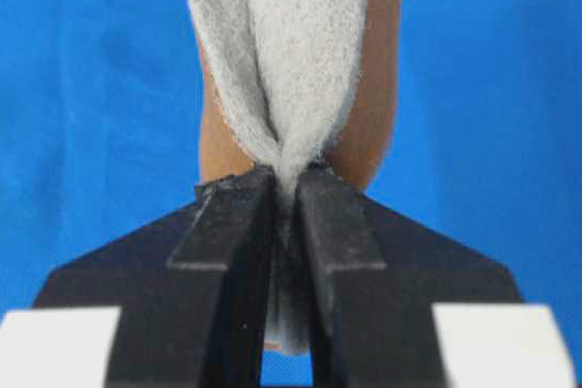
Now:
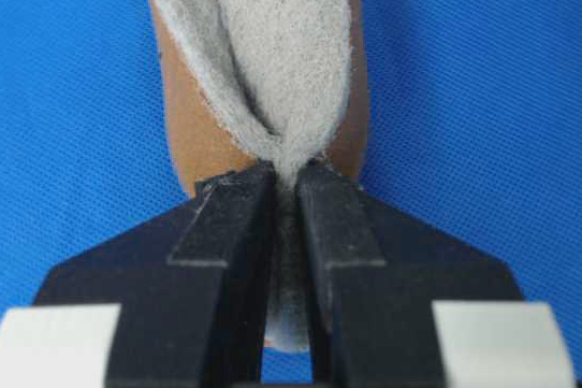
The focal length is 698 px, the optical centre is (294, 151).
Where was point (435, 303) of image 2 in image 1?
on the gripper
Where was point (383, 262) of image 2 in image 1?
on the gripper
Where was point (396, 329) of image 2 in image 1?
on the gripper
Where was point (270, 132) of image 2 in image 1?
moved
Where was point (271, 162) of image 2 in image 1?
moved
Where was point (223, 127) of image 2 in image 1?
moved
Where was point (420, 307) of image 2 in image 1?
on the gripper
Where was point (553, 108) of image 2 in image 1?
out of view
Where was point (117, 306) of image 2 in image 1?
on the gripper
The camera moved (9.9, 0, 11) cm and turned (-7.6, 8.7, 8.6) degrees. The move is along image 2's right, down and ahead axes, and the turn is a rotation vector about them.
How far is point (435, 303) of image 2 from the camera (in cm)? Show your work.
Same point in image 1: it moves with the camera, so can't triangulate
Depth by eye ≈ 7.7 cm
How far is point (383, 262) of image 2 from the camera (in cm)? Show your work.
Same point in image 1: it moves with the camera, so can't triangulate
Depth by eye ≈ 8.5 cm
